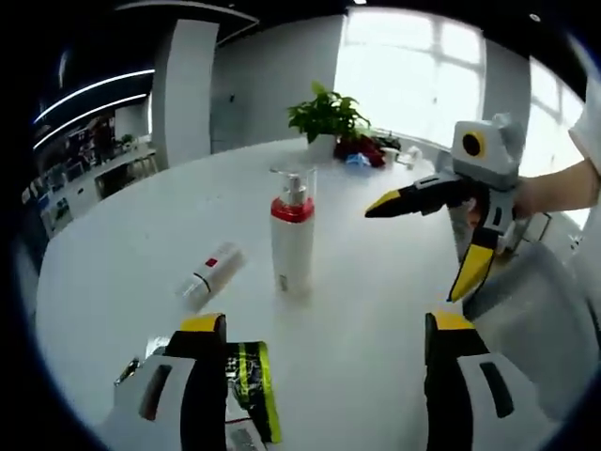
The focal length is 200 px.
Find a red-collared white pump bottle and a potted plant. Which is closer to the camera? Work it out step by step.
Red-collared white pump bottle: pixel (293, 207), depth: about 18.4 cm
Potted plant: pixel (329, 119), depth: about 76.2 cm
Depths: 18.4 < 76.2
Answer: red-collared white pump bottle
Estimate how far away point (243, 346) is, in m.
0.181
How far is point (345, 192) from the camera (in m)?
0.580
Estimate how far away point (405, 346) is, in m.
0.197
